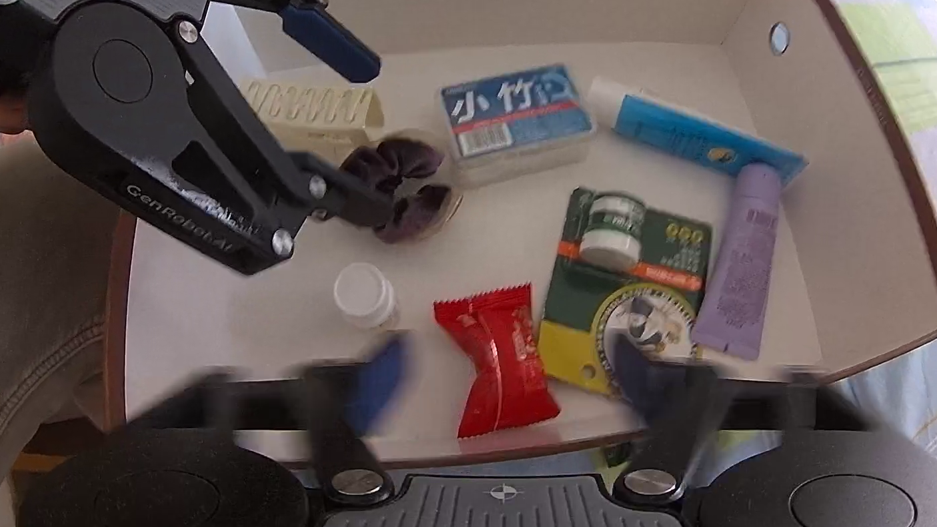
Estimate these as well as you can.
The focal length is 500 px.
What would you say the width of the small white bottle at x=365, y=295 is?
2.9 centimetres
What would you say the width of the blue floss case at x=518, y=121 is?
7.6 centimetres
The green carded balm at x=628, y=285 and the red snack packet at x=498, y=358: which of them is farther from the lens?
The green carded balm
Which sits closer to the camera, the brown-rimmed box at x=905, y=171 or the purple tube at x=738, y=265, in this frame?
The brown-rimmed box
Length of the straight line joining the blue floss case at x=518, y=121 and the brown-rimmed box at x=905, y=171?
20.5 centimetres
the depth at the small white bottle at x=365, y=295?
20.8 centimetres
